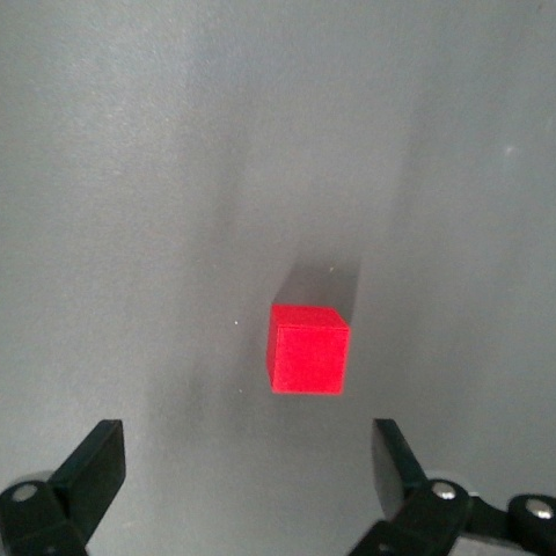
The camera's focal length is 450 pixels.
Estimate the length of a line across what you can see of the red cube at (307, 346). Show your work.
Physical size: about 4.4 cm
Edges: (305, 393), (310, 307)
Apparent size = sqrt((310 - 305)^2 + (393 - 307)^2) = 86 px
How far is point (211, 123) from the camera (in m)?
0.220
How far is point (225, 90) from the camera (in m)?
0.217
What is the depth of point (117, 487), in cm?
14.7
